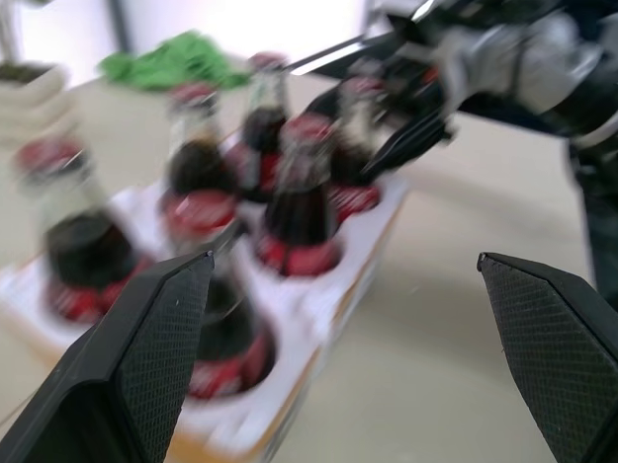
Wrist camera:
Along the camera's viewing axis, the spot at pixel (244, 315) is 189 millimetres out.
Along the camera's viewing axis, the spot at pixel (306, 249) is 246 millimetres out.
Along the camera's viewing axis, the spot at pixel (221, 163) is 271 millimetres out.
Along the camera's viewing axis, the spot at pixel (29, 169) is 179 millimetres out.
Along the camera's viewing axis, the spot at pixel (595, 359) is 60 millimetres out.
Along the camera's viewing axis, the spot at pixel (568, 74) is 296 millimetres out.
